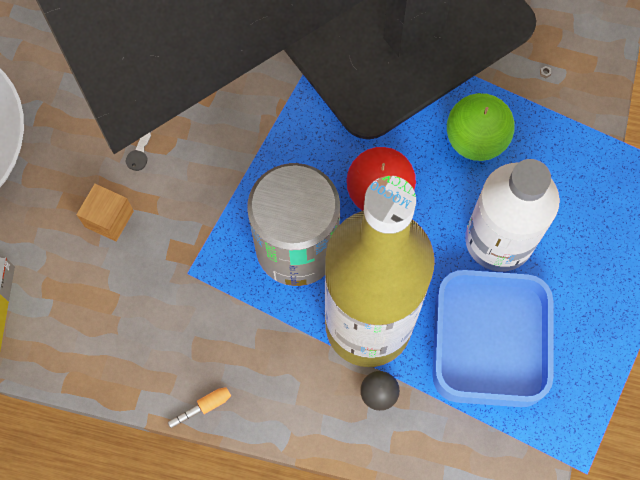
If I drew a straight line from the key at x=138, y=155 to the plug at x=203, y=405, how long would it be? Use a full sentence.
As the crow flies, the key at x=138, y=155 to the plug at x=203, y=405 is 243mm.

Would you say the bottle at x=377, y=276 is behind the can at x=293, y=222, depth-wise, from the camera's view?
No.

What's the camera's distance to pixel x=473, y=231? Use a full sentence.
Looking through the camera, pixel x=473, y=231 is about 850mm away.

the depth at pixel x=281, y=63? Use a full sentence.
The depth of pixel x=281, y=63 is 951mm.

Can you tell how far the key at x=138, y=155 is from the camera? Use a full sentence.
Along the camera's viewing axis, the key at x=138, y=155 is 917mm out.

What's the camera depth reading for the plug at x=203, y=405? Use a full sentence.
In this image, the depth of the plug at x=203, y=405 is roughly 833mm.

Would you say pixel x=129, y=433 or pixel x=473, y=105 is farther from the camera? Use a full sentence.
Ranking pixel x=129, y=433 and pixel x=473, y=105 by depth, the farther comes out as pixel x=129, y=433.

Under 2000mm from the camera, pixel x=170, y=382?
Yes.

